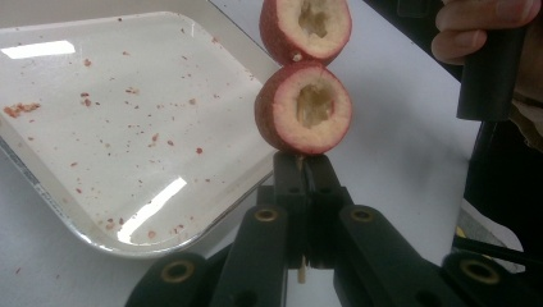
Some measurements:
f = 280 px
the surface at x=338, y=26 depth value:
11.1 centimeters
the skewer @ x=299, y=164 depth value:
9.9 centimeters
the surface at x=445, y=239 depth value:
19.7 centimeters
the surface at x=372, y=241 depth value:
6.1 centimeters
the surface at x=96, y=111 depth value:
13.0 centimeters
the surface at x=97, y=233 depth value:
10.3 centimeters
